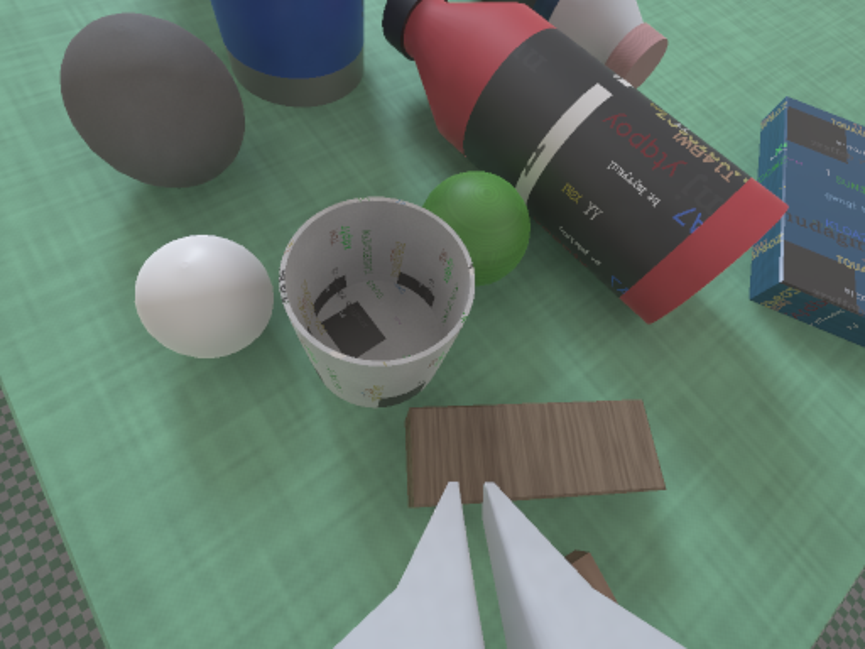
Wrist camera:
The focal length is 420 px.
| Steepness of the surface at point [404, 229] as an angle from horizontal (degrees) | 89 deg |
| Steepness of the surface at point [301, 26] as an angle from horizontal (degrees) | 90 deg |
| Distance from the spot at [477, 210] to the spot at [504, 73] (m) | 0.056 metres |
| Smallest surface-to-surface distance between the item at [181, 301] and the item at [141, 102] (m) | 0.030 metres |
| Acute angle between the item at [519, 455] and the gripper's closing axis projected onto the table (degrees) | 5 deg |
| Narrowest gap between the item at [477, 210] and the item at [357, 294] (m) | 0.006 metres |
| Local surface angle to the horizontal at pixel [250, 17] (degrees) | 90 deg |
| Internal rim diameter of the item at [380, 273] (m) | 0.049 metres |
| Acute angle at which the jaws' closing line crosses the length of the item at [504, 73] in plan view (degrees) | 47 deg |
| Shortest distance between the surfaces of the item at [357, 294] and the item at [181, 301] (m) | 0.011 metres |
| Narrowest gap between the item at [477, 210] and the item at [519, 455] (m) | 0.046 metres |
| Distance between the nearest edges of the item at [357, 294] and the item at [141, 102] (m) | 0.061 metres |
